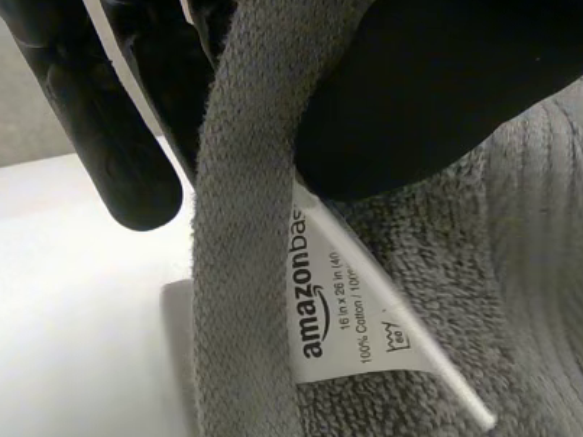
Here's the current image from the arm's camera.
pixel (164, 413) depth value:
21.0 cm
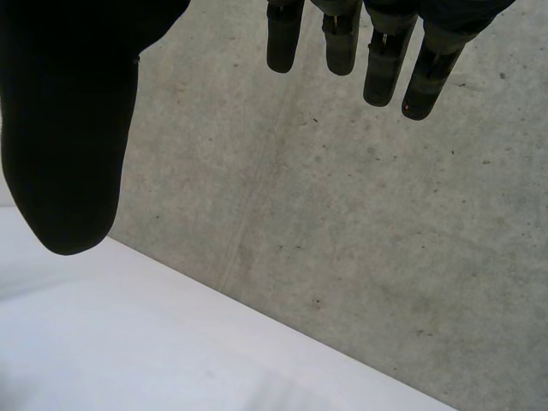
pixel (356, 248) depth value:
67.2 cm
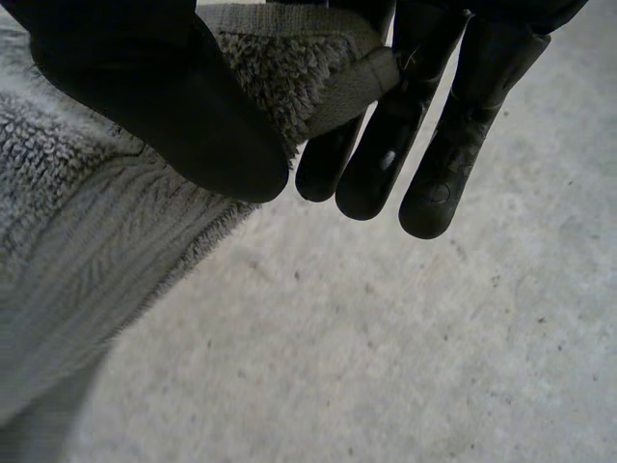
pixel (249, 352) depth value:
50.8 cm
